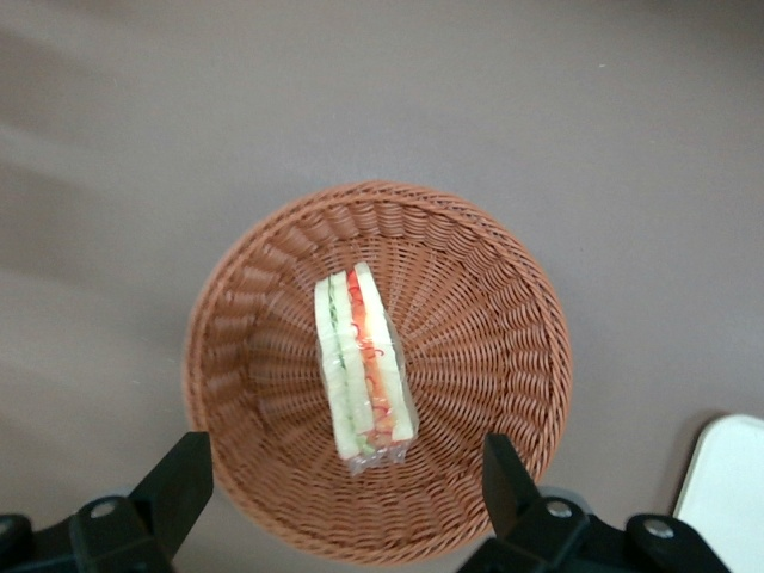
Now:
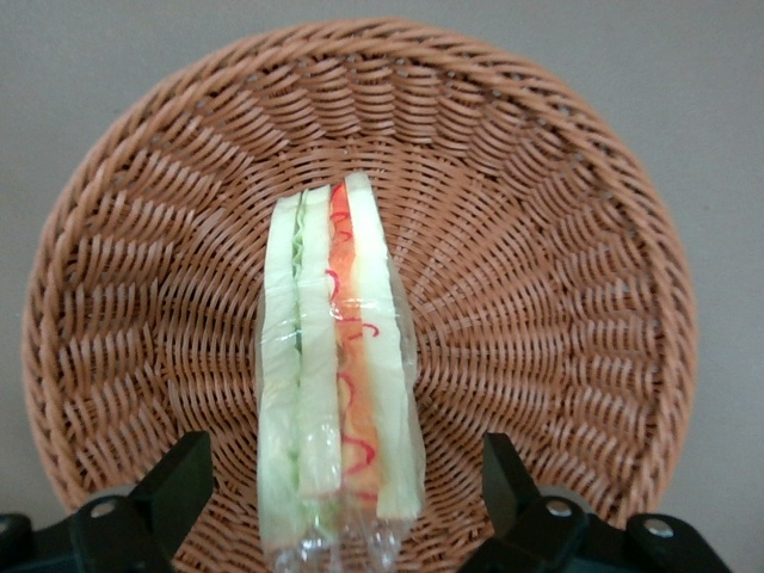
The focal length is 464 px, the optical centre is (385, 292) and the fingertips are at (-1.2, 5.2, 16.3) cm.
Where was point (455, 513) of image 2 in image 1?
[448, 463]
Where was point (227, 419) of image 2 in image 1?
[298, 419]
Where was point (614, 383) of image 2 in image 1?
[531, 367]
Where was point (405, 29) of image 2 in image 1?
[379, 185]
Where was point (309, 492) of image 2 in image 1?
[360, 432]
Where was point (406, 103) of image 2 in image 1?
[384, 219]
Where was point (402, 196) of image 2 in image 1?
[389, 270]
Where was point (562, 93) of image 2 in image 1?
[471, 209]
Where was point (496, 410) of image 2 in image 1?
[463, 393]
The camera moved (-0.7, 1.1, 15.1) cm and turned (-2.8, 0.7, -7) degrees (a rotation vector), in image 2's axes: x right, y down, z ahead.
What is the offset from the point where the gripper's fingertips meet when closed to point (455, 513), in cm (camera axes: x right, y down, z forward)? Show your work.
In image 1: (448, 463)
Lens distortion: small
Without the rotation = (448, 463) rotated by (2.8, -0.7, 7) degrees = (422, 443)
Parallax in y = 443 − 513 = -70 px
Pixels from centre = 443 − 292 = 151 px
Depth = (focal length × move down − pixels from centre × move ahead) / parallax = (464 × 1.1 − 151 × 15.1) / (-70) = (510.4 − 2280.1) / (-70) = -1769.7 / (-70) = 25.3 cm
Right of the camera = (x − centre x) × depth / focal length = (455 − 385) × 25.3 / 464 = 3.8 cm
Down from the camera = (y − centre y) × depth / focal length = (513 − 292) × 25.3 / 464 = 12.1 cm
Offset = (right, down, depth) − fingertips = (3.8, 12.1, 25.3) − (-1.2, 5.2, 16.3) = (5.0, 6.9, 9.0) cm
Between the fingers? no
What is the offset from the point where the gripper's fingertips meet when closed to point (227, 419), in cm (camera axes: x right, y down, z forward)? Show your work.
In image 1: (298, 419)
Lens distortion: small
Without the rotation = (298, 419) rotated by (2.8, -0.7, 7) degrees = (280, 384)
Parallax in x = 280 − 227 = 53 px
Pixels from centre = 280 − 385 = -105 px
Depth = (focal length × move right − pixels from centre × move ahead) / parallax = (464 × (-0.7) − (-105) × 15.1) / 53 = (-324.8 − (-1585.5)) / 53 = 1260.7 / 53 = 23.8 cm
Right of the camera = (x − centre x) × depth / focal length = (227 − 385) × 23.8 / 464 = -8.1 cm
Down from the camera = (y − centre y) × depth / focal length = (419 − 292) × 23.8 / 464 = 6.5 cm
Offset = (right, down, depth) − fingertips = (-8.1, 6.5, 23.8) − (-1.2, 5.2, 16.3) = (-6.9, 1.3, 7.5) cm
Between the fingers? no
